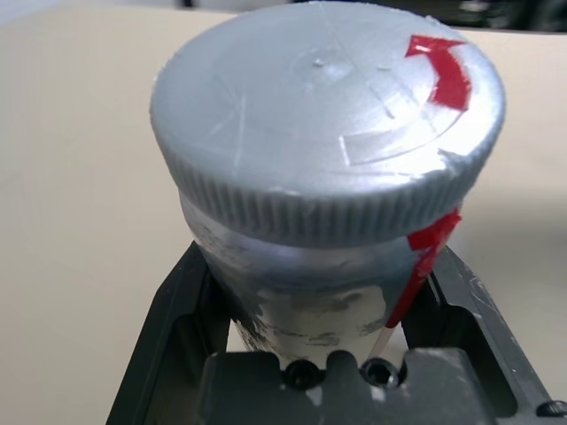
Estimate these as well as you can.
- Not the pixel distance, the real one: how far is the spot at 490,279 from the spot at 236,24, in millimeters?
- 285 millimetres
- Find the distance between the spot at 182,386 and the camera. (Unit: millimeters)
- 79 millimetres
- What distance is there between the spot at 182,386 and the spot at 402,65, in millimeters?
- 82 millimetres
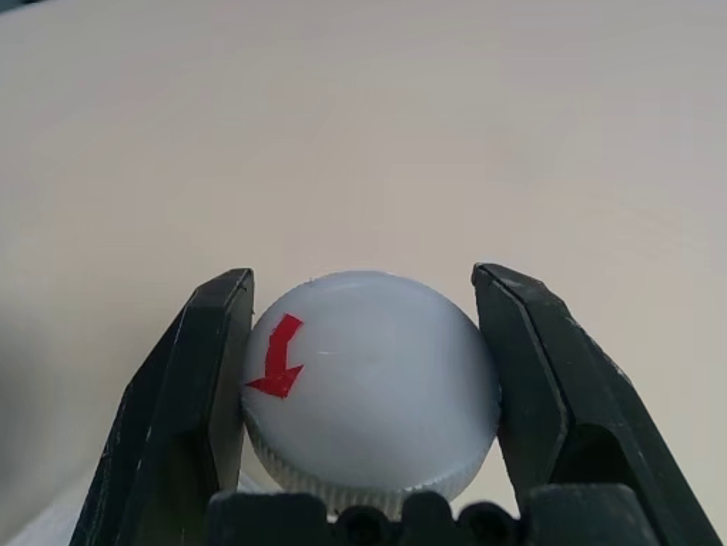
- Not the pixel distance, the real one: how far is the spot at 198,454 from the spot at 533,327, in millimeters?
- 59 millimetres
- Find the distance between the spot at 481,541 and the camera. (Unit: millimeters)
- 63 millimetres
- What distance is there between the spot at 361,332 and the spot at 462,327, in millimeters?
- 21 millimetres
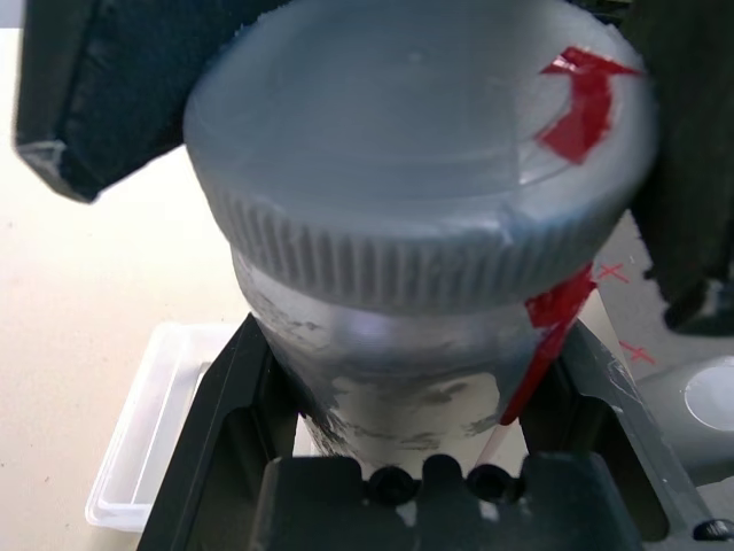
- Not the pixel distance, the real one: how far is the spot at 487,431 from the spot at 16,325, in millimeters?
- 318 millimetres
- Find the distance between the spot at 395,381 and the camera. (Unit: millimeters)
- 68 millimetres
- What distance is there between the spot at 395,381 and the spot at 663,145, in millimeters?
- 47 millimetres
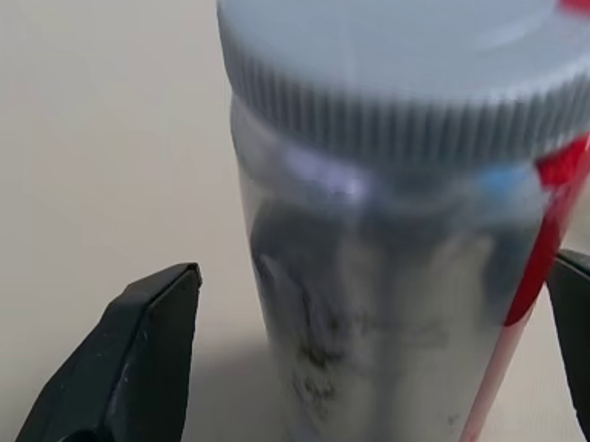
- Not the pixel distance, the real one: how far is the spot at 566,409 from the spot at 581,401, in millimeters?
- 70 millimetres
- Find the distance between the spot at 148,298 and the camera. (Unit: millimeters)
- 102 millimetres
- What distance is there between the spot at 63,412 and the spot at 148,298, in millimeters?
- 26 millimetres
